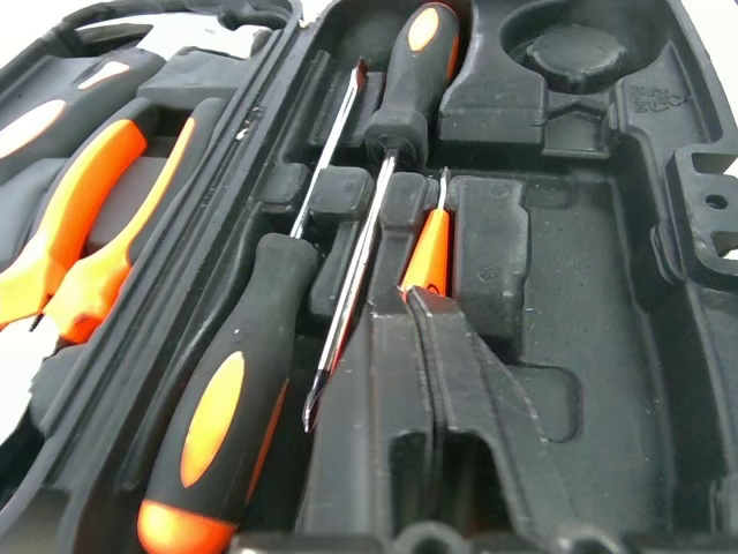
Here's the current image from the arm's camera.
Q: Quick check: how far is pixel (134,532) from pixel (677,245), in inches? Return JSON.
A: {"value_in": 5.7}
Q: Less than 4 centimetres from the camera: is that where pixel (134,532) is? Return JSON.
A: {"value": false}
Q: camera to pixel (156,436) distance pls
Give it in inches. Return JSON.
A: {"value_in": 4.3}
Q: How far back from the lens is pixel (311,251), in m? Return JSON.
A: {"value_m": 0.133}
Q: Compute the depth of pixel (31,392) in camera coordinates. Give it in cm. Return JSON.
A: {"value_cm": 11.9}
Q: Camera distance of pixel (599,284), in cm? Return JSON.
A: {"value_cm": 13.0}
